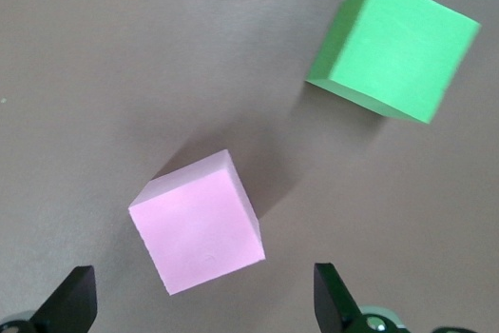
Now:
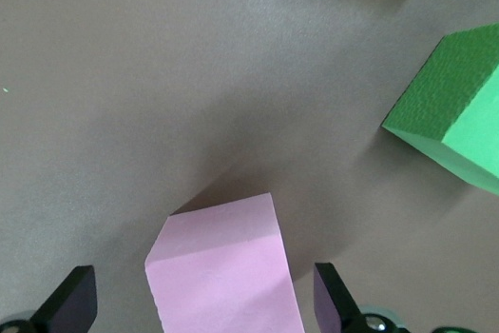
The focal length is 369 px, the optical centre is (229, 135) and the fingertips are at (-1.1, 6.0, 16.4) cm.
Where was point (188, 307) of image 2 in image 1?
[167, 236]
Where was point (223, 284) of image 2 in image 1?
[191, 213]
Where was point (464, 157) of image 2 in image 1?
[349, 88]
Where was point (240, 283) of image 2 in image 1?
[204, 210]
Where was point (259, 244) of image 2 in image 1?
[212, 179]
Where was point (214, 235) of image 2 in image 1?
[180, 181]
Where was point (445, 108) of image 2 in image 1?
[332, 55]
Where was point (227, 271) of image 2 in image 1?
[192, 203]
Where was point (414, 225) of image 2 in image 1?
[346, 156]
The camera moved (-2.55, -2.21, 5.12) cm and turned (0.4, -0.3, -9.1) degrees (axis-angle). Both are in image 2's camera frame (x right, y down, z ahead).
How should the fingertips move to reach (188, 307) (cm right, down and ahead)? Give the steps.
Same point in image 1: (167, 236)
Lens distortion: small
Corrected for the turn = (167, 236) rotated by (-0.4, 0.3, 9.1) degrees = (153, 228)
Parallax in y = 228 - 307 = -79 px
Pixels from centre = 228 - 135 = 93 px
Depth = (focal length · move down - pixels from centre · move ahead) / parallax = (369 · (-2.21) - 93 · 5.12) / (-79) = (-815.49 - 476.16) / (-79) = -1291.65 / (-79) = 16.4 cm
Right of the camera = (x - centre x) · depth / focal length = (188 - 229) · 16.4 / 369 = -1.8 cm
Down from the camera = (y - centre y) · depth / focal length = (307 - 135) · 16.4 / 369 = 7.6 cm
From the fingertips = (right, down, depth) - fingertips = (-1.8, 7.6, 16.4) - (-1.1, 6.0, 16.4) = (-0.7, 1.6, 0.0) cm
Between the fingers? maybe
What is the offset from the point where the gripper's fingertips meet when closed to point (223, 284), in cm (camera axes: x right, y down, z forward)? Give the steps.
Same point in image 1: (191, 213)
Lens distortion: small
Corrected for the turn = (191, 213) rotated by (-0.4, 0.3, 9.1) degrees = (181, 209)
Parallax in y = 209 - 284 = -75 px
Pixels from centre = 209 - 135 = 74 px
Depth = (focal length · move down - pixels from centre · move ahead) / parallax = (369 · (-2.21) - 74 · 5.12) / (-75) = (-815.49 - 378.88) / (-75) = -1194.37 / (-75) = 15.9 cm
Right of the camera = (x - centre x) · depth / focal length = (223 - 229) · 15.9 / 369 = -0.3 cm
Down from the camera = (y - centre y) · depth / focal length = (284 - 135) · 15.9 / 369 = 6.4 cm
From the fingertips = (right, down, depth) - fingertips = (-0.3, 6.4, 15.9) - (-1.1, 6.0, 16.4) = (0.8, 0.4, -0.5) cm
Between the fingers? yes
